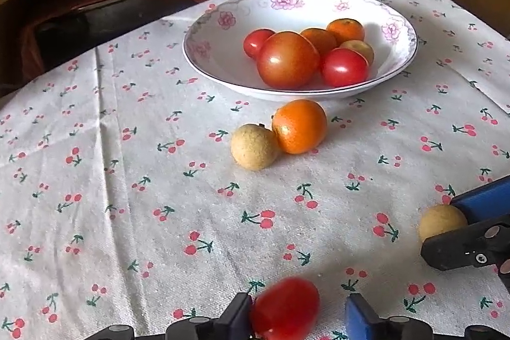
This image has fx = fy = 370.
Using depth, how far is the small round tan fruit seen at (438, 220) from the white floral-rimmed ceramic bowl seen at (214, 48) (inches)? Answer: In the real scene, the small round tan fruit seen at (438, 220) and the white floral-rimmed ceramic bowl seen at (214, 48) are separated by 9 inches, point to point.
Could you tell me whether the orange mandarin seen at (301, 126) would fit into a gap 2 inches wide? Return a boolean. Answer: true
